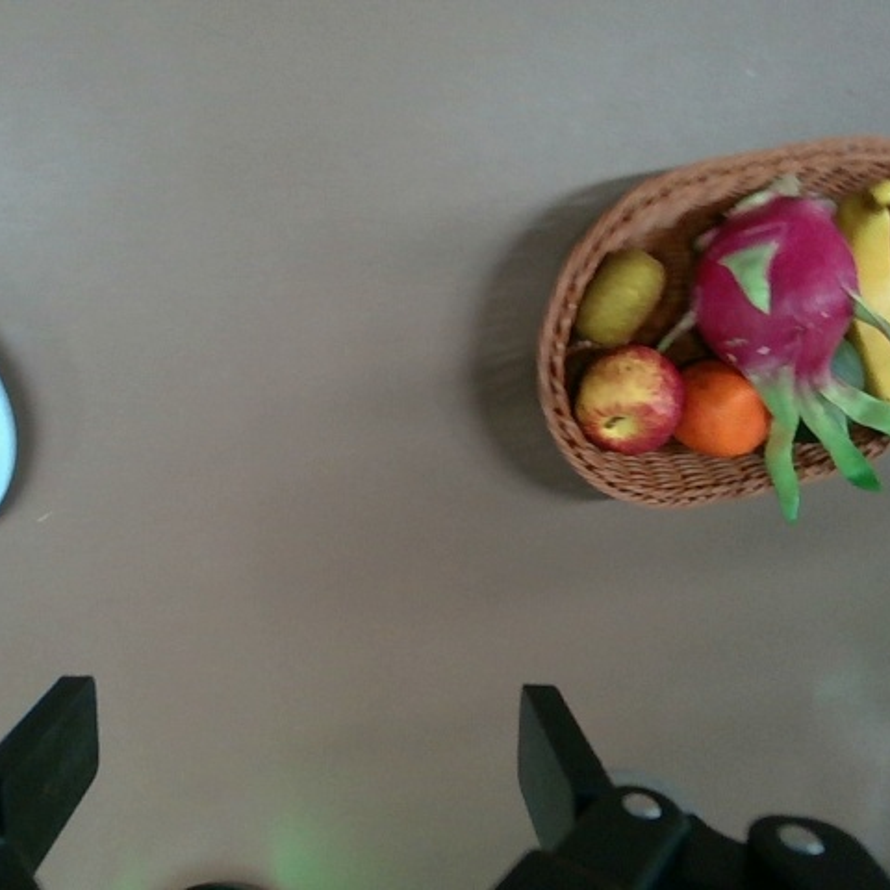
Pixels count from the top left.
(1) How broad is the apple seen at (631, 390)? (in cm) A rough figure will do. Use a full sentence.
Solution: To fit around the apple seen at (631, 390), the fingers should spread 7 cm.
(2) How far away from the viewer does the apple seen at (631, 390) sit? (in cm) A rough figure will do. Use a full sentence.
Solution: The camera sees the apple seen at (631, 390) at a depth of 48 cm.
